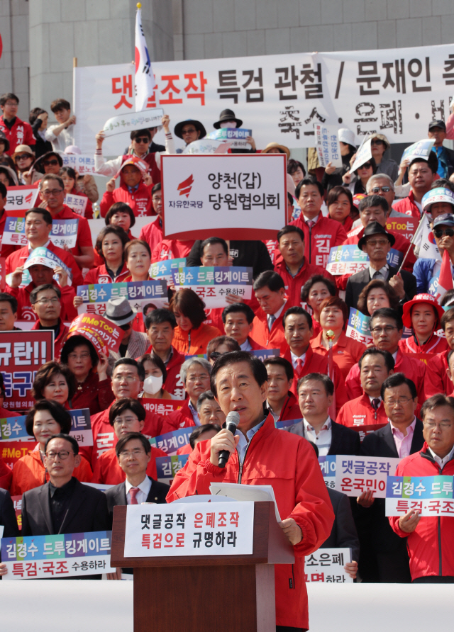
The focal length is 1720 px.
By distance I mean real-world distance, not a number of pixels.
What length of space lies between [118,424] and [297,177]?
993cm

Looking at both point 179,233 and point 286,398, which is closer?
point 286,398

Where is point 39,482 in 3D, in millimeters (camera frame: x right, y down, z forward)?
(-1165, 1038, 10654)

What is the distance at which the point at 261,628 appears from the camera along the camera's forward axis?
4.91 meters

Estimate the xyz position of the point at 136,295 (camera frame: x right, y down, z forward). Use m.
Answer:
(-0.74, -0.17, 14.09)

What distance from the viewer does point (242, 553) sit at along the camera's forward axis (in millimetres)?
4833

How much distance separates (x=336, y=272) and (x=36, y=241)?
9.39 ft

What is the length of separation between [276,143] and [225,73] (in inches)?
87.6

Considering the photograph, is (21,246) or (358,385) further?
(21,246)

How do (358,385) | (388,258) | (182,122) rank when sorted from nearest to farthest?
(358,385)
(388,258)
(182,122)

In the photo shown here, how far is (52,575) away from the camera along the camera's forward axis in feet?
30.4

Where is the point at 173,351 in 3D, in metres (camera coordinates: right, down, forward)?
(-0.42, 0.28, 13.29)

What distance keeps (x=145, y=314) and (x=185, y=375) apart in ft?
7.74

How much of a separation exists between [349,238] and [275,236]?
2.36 ft

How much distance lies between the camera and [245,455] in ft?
19.5

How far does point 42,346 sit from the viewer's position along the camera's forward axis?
1270 cm

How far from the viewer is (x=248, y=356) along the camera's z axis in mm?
6017

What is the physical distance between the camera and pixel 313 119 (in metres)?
22.6

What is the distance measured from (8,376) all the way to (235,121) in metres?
9.76

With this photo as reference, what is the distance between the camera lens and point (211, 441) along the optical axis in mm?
5474

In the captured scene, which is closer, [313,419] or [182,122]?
[313,419]

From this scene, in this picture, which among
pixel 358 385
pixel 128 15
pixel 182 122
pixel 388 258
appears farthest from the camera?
pixel 128 15

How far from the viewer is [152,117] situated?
20523 millimetres
